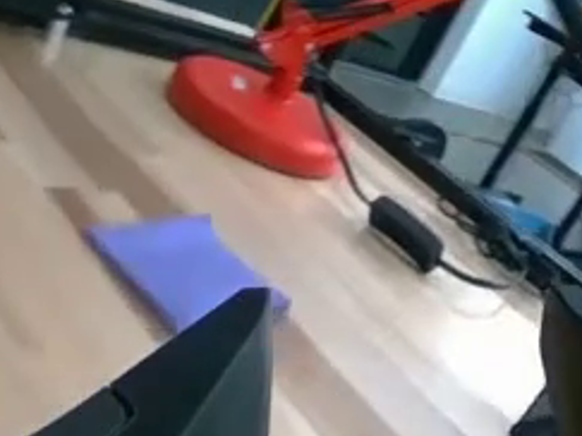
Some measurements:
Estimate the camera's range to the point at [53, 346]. ~29 cm
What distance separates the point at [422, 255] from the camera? ~52 cm
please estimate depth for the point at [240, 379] ~8 cm
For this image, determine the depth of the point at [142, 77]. ~60 cm
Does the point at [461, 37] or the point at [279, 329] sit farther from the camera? the point at [461, 37]
